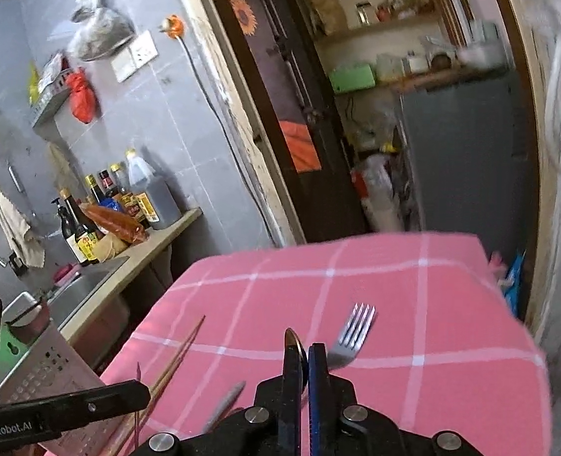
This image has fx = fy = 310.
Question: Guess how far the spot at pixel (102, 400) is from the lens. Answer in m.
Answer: 0.13m

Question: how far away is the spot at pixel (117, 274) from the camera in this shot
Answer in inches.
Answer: 26in

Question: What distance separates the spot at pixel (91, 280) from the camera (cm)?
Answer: 82cm

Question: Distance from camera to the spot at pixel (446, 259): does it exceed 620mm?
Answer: no

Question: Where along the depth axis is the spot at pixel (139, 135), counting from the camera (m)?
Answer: 0.83m

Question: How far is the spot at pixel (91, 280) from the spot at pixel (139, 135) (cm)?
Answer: 47cm

